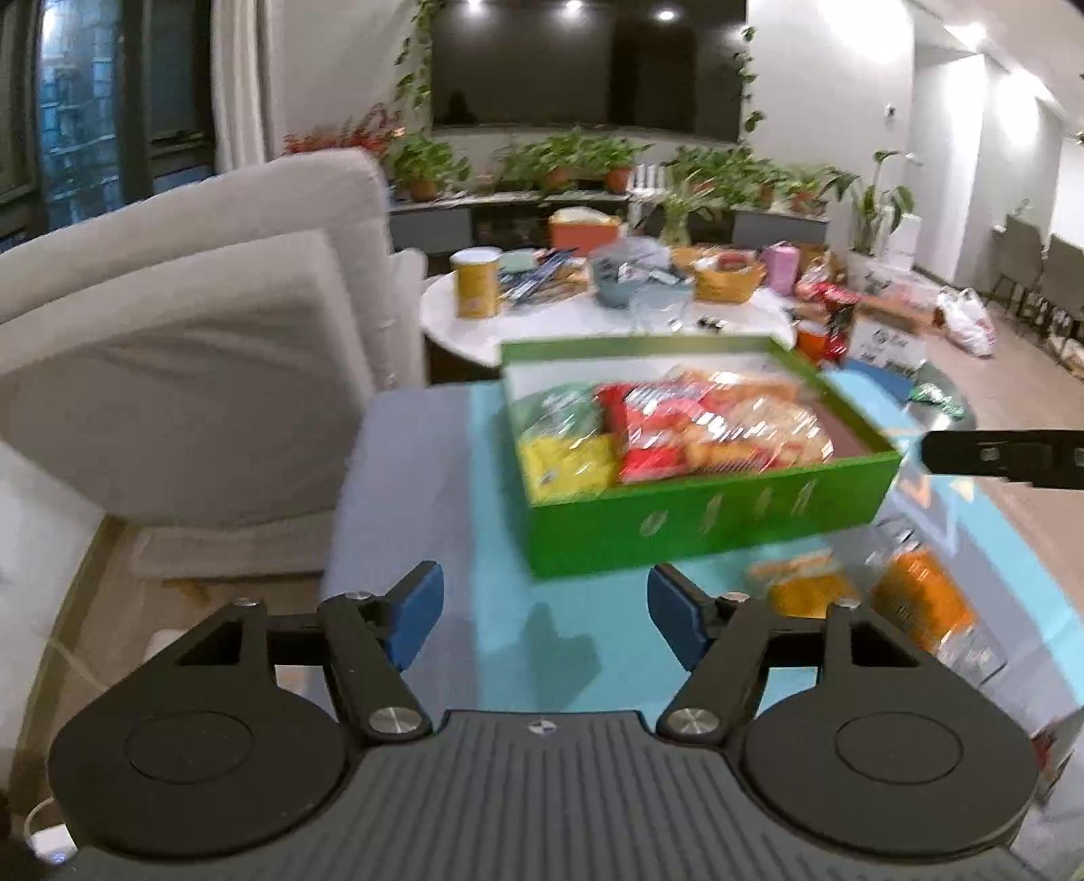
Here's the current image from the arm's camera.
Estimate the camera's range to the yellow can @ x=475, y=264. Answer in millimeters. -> Approximately 848 millimeters.
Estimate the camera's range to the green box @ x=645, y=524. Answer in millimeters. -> Approximately 296 millimeters.
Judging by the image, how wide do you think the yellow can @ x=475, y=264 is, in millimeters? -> Maybe 76 millimeters.
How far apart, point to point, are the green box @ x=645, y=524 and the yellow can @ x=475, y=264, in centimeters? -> They're about 69 centimeters apart.
